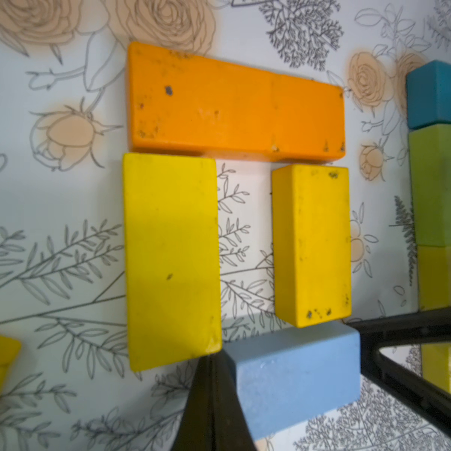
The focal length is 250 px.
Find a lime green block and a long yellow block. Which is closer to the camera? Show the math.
Lime green block: pixel (441, 141), depth ≈ 13.1 cm
Long yellow block: pixel (170, 185), depth ≈ 7.9 cm
Comparison: 7.9 < 13.1
Closer to the camera: long yellow block
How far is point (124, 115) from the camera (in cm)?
8.7
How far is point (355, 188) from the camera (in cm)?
12.8
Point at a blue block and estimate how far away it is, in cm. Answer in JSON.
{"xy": [295, 368], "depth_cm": 9.4}
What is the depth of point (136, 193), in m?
0.07
